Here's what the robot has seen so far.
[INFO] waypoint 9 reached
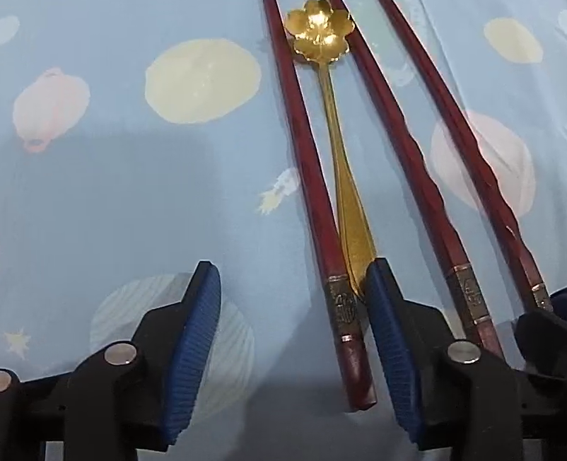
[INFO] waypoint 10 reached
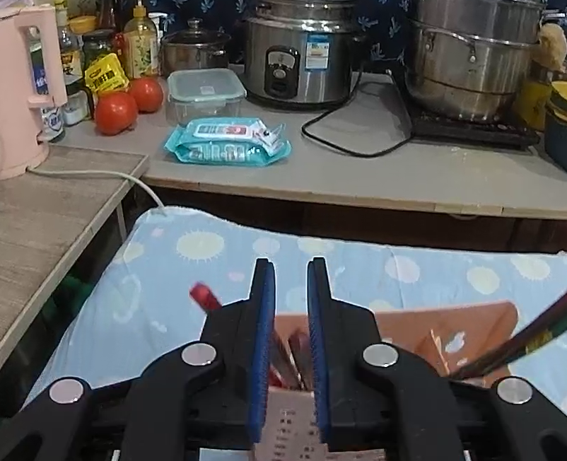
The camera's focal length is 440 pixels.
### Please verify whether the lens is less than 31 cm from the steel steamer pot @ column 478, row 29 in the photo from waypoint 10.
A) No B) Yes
A

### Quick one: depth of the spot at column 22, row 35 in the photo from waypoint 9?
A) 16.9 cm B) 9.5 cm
A

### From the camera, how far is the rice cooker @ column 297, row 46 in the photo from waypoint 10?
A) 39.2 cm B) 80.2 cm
B

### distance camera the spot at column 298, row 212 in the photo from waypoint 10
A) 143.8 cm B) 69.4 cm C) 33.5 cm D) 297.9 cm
B

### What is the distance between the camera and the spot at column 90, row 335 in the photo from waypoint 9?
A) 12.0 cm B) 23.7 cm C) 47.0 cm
A

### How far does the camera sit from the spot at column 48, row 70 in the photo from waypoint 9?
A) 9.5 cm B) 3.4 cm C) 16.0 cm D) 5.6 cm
C

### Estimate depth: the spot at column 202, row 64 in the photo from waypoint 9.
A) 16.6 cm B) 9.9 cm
A

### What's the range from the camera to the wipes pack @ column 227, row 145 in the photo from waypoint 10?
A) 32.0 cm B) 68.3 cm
B

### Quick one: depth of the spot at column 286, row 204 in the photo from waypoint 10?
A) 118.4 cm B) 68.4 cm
B

